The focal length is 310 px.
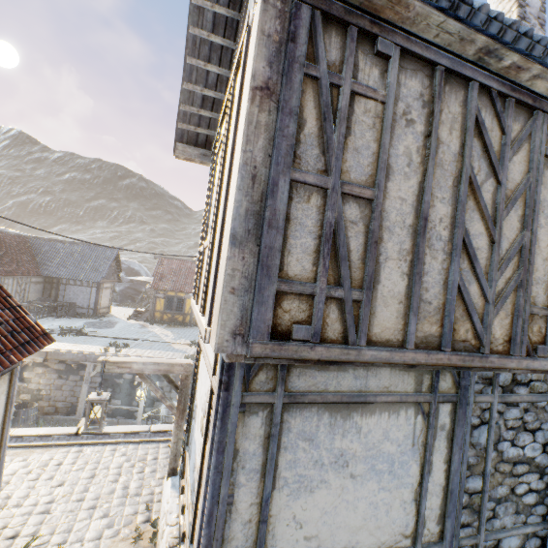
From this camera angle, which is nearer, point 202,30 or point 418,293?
point 418,293

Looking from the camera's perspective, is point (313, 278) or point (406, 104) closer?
point (313, 278)

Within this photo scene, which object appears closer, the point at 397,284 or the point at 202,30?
the point at 397,284

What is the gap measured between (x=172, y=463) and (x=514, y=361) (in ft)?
18.0

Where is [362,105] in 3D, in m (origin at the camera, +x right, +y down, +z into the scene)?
(0.79, -1.50, 2.71)

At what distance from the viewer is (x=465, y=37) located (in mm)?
2640

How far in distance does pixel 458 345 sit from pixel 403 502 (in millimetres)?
2054

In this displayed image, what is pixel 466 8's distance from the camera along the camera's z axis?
7.98 feet

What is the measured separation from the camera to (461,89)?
3041mm

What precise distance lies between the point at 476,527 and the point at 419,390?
2.11 m

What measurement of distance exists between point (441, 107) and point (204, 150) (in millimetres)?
4793

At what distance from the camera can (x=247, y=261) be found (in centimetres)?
246

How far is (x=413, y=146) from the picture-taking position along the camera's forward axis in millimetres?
2876

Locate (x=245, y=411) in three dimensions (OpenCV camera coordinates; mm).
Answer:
(-271, 1334, 3026)

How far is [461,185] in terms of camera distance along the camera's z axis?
3013 millimetres

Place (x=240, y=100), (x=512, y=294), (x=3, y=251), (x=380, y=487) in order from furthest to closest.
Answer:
(x=3, y=251)
(x=380, y=487)
(x=512, y=294)
(x=240, y=100)

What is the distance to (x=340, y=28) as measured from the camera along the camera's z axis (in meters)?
2.65

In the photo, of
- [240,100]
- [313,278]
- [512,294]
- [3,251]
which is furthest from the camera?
[3,251]

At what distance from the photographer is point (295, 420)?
10.4 feet

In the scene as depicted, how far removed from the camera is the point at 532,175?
3288mm

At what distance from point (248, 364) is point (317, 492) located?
5.26ft

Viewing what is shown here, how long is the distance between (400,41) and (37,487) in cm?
934

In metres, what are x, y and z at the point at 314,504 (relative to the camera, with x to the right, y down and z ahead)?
(0.43, 2.43, 3.24)
